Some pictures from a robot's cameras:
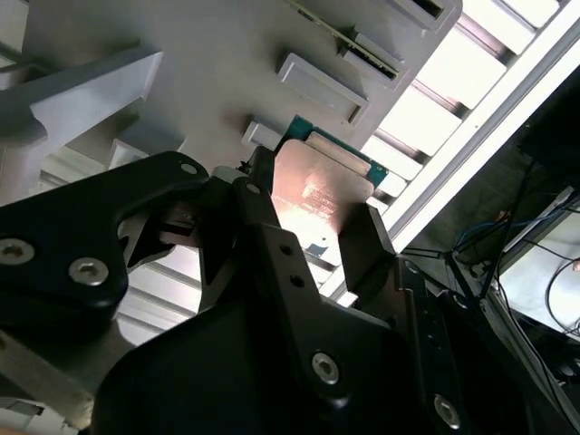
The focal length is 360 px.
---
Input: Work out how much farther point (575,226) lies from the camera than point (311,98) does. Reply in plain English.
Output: Approximately 87.5cm.
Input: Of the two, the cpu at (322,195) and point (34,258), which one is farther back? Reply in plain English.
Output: That would be the cpu at (322,195).
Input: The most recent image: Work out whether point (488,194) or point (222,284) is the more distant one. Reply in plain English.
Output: Point (488,194) sits farther back.
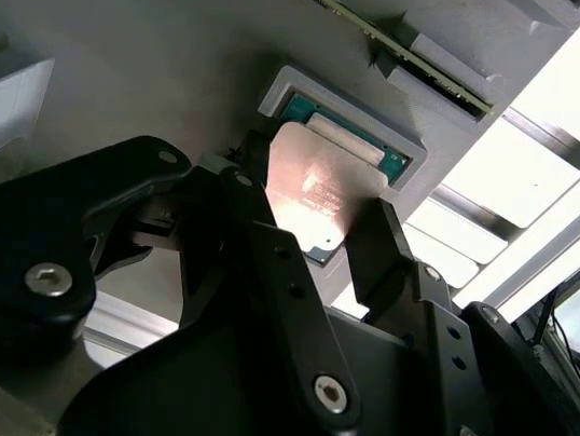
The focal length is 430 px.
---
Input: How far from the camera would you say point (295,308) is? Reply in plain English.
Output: About 7.5cm.
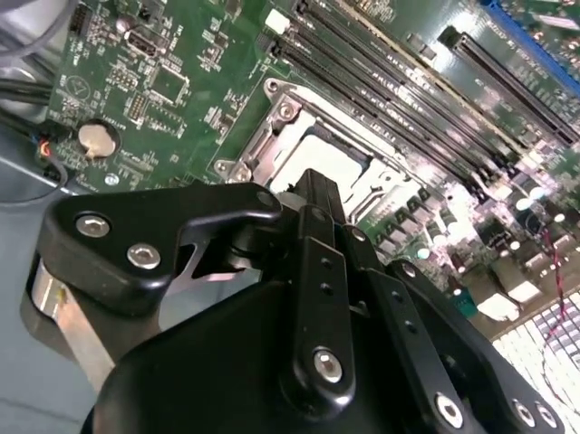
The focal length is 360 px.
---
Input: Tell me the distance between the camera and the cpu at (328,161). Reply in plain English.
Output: About 19.9cm.
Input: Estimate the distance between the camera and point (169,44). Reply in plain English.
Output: It's roughly 17.4cm from the lens.
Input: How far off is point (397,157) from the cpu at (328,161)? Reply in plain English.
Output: I get 4.0cm.
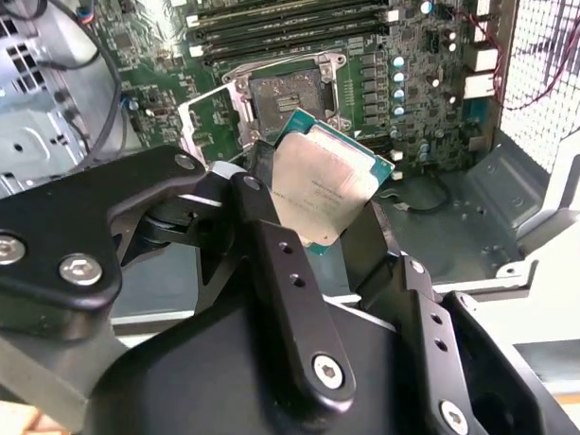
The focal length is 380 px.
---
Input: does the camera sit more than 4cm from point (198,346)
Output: yep
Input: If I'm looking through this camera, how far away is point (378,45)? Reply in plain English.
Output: That's 29.3cm.
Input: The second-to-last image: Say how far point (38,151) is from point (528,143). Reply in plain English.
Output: They're about 28.3cm apart.
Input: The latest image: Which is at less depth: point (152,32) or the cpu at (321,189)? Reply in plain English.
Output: Looks like the cpu at (321,189).
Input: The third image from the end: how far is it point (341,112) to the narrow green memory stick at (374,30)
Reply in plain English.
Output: Roughly 2.9cm in a straight line.
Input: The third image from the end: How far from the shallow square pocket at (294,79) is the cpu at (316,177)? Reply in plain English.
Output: Looks like 3.3cm.
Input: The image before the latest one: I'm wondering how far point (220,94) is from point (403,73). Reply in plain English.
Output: 9.3cm
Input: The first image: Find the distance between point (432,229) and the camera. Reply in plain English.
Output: Looks like 129.2cm.
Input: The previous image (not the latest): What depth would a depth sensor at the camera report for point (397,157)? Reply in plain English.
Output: The depth is 20.3cm.
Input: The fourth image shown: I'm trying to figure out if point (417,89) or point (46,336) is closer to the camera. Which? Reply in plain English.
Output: Point (46,336) is nearer the lens.
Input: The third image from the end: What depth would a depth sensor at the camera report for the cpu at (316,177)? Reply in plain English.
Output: Looks like 14.4cm.
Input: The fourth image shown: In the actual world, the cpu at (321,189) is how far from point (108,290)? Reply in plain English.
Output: About 9.4cm apart.
